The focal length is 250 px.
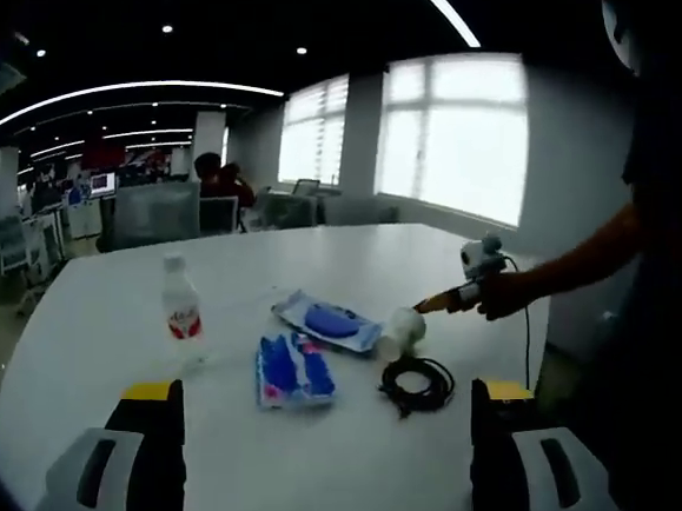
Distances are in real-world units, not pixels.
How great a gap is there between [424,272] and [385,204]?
84.69 inches

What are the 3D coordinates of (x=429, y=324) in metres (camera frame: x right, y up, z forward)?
(0.184, -0.142, 0.485)

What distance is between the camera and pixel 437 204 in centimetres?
237.8

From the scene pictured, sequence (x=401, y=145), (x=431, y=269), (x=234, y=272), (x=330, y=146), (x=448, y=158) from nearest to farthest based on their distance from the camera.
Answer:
1. (x=234, y=272)
2. (x=431, y=269)
3. (x=448, y=158)
4. (x=401, y=145)
5. (x=330, y=146)

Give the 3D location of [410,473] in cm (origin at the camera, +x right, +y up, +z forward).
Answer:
(7.6, -23.4, 18.4)

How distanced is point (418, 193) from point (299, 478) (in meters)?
2.669

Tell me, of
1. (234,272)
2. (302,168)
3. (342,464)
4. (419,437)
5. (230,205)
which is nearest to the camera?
(342,464)

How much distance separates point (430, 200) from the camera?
2432 mm

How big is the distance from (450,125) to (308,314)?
2422 mm

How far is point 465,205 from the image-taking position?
2138 mm

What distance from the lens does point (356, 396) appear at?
30.1cm

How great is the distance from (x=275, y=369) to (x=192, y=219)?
0.993m

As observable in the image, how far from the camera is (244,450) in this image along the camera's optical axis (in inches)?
7.82

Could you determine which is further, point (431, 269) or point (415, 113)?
point (415, 113)

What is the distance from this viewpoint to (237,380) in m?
0.301

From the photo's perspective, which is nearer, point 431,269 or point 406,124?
point 431,269

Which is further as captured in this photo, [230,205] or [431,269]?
[230,205]

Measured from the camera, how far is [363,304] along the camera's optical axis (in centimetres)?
54.6

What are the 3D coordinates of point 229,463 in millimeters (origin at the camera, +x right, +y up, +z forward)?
(-120, -221, 177)

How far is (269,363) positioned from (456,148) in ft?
8.056

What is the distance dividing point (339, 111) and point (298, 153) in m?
1.129

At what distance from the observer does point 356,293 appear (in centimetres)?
59.0

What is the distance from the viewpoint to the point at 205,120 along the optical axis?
4.538 meters
